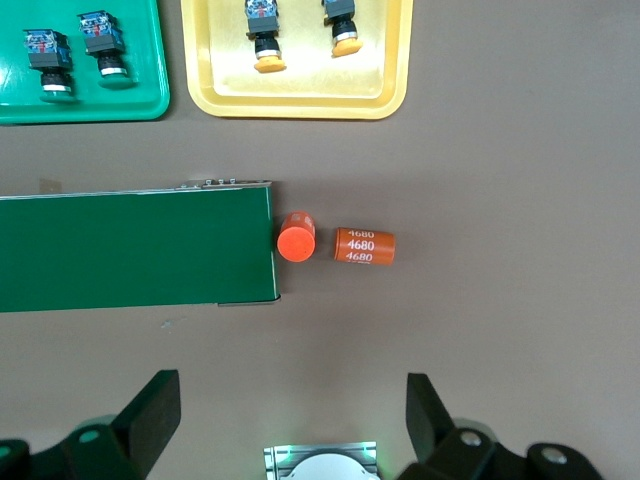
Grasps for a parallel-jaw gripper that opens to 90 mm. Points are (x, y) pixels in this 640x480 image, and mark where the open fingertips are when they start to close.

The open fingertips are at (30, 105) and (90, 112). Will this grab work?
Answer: No

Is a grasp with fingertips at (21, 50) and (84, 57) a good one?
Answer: Yes

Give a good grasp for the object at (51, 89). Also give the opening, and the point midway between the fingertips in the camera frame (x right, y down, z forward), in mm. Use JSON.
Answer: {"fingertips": [[49, 26], [64, 105]], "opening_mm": 89, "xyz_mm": [-328, -216, 474]}

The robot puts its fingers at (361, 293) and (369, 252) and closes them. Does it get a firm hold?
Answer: No

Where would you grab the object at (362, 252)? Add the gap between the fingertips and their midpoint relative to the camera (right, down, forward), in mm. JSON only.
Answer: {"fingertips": [[354, 270], [366, 215]], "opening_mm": 83, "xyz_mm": [54, 2, 549]}

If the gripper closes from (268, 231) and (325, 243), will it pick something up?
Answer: Yes

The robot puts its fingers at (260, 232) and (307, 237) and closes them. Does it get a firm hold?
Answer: No

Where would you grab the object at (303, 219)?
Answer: [[271, 233], [322, 240]]

